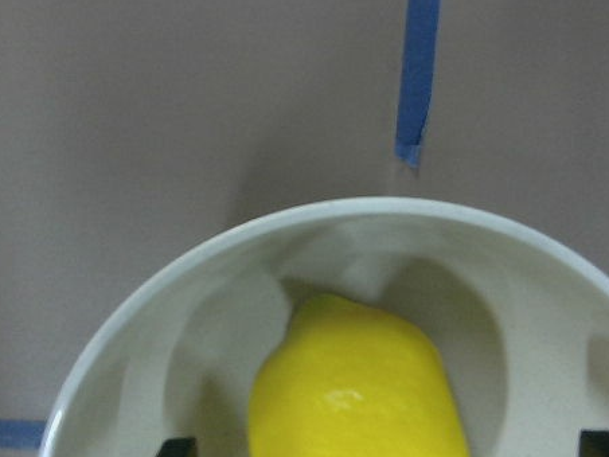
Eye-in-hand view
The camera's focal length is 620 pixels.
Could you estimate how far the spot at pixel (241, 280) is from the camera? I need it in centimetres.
That's 19.6 cm.
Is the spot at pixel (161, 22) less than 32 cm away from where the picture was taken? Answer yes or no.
yes
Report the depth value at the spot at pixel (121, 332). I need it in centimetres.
17.4 cm, roughly.
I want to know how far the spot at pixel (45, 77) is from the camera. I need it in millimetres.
Looks like 197 mm.
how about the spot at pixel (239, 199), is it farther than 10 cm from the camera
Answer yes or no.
yes
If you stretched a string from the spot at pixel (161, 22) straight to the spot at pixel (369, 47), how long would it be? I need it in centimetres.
Close to 6.4 cm.
